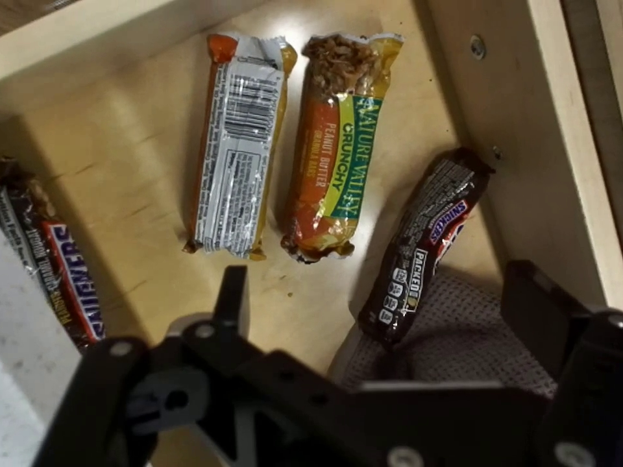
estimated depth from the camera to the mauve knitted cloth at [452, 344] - 29.0 cm
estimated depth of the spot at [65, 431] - 7.9 cm
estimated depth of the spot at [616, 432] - 7.6 cm
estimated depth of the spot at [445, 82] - 27.8 cm
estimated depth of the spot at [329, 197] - 25.9 cm
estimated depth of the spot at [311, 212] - 26.0 cm
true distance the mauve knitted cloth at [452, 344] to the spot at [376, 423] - 22.9 cm
